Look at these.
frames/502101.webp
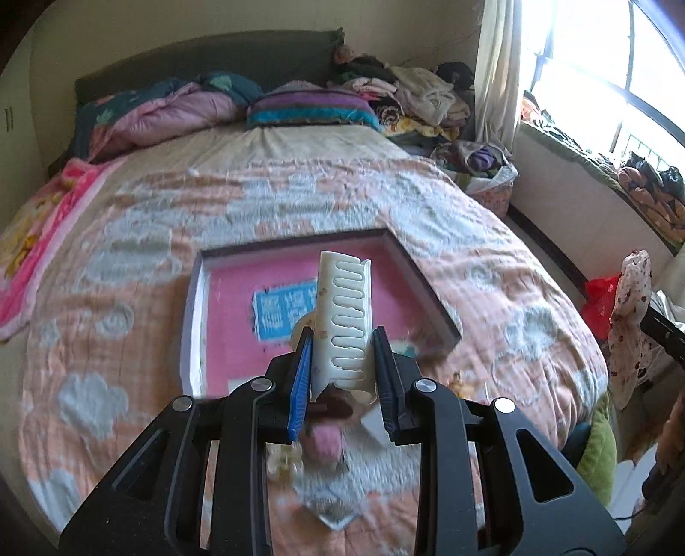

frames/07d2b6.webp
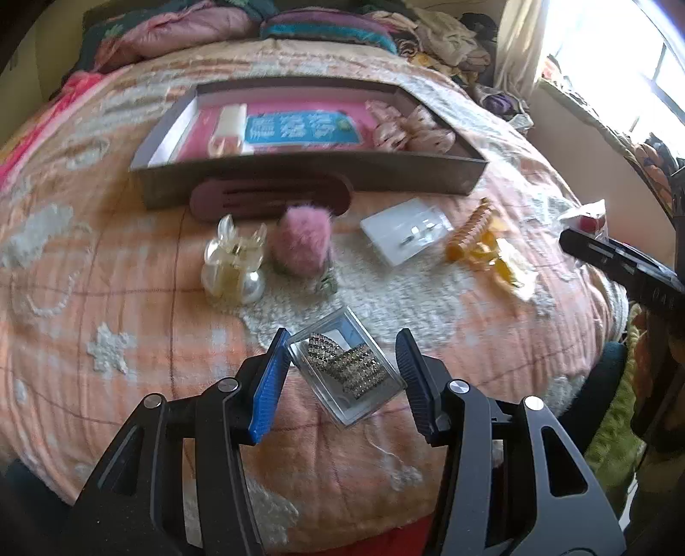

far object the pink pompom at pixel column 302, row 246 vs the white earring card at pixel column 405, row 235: the white earring card
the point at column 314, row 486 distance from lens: 0.3 feet
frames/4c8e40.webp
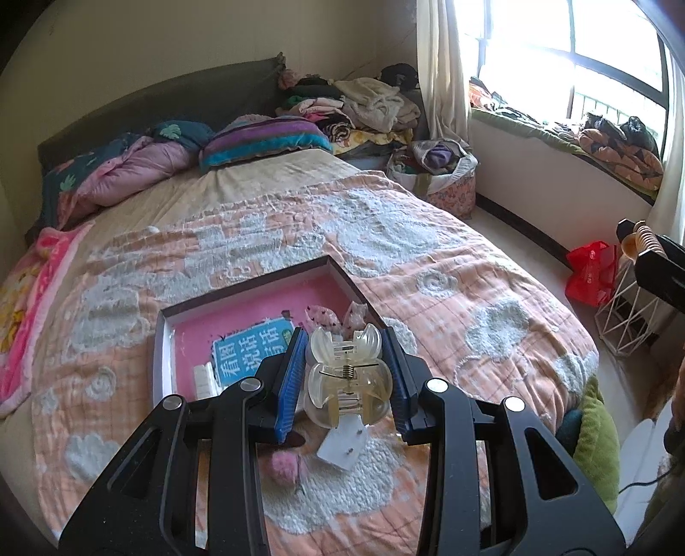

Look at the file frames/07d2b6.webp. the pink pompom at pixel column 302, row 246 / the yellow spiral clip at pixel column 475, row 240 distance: 0.4 feet
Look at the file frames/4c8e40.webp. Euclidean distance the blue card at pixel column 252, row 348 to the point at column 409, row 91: 6.6 feet
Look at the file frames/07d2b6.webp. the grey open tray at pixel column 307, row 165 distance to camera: 0.5 feet
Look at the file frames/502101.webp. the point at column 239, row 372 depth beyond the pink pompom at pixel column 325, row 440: 0.2 feet
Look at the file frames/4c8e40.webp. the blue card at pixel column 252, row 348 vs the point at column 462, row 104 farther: the point at column 462, row 104
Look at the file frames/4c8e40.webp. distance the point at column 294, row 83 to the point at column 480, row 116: 4.4 feet
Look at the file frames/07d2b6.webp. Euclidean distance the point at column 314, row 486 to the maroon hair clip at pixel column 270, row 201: 0.6 feet
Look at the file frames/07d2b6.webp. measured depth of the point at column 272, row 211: 0.6 feet
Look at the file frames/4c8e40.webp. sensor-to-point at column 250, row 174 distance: 3.0 feet
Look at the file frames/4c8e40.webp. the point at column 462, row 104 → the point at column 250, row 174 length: 4.8 feet
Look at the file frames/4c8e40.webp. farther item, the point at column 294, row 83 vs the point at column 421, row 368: the point at column 294, row 83
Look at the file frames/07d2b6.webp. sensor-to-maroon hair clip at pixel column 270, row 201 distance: 0.5 feet
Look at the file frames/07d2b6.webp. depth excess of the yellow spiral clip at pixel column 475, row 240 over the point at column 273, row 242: 0.1 feet
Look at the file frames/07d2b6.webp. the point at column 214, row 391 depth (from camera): 0.2 feet
